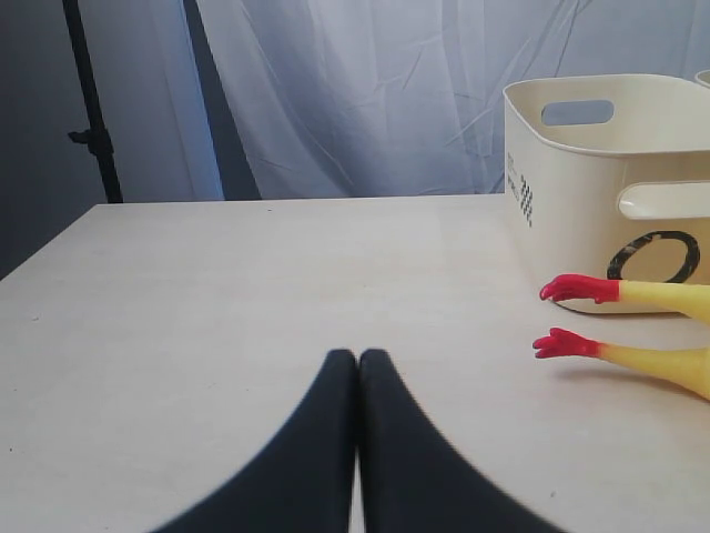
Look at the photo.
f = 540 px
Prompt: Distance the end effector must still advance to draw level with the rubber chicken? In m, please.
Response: 0.200 meters

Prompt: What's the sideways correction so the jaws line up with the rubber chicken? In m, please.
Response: 0.207 meters right

